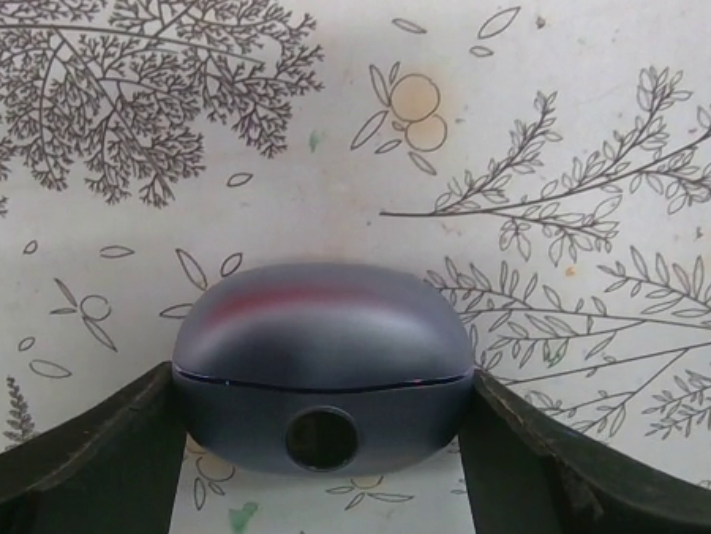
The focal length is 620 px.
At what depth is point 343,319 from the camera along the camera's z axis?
12.0 centimetres

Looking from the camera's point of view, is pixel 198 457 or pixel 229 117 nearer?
pixel 229 117

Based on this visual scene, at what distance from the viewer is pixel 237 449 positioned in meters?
0.123

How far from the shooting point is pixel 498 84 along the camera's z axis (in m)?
0.133

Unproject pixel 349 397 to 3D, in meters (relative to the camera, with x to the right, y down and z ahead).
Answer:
(-0.001, 0.025, 0.119)

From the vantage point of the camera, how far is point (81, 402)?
14.9 cm

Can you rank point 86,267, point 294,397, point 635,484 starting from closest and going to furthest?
point 635,484 → point 294,397 → point 86,267

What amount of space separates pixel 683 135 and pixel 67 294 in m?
0.142

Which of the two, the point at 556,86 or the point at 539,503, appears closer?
the point at 539,503

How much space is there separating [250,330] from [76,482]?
0.147ft

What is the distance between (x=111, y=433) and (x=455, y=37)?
0.329 ft

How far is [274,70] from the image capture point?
5.11 inches

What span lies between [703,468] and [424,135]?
115 millimetres

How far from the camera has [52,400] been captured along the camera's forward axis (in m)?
0.149

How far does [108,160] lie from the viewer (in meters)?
0.133

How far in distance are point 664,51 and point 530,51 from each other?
2.8 centimetres

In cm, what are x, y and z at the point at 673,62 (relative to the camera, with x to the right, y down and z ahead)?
(6.6, -4.2, 13.3)

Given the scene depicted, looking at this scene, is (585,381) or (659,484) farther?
(585,381)

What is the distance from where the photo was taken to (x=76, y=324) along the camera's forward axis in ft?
0.470

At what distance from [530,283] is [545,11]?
58mm

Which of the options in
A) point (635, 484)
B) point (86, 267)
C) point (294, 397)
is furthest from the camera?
point (86, 267)

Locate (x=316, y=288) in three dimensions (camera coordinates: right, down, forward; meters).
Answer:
(-0.008, 0.004, 0.123)

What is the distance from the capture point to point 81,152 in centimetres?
13.2
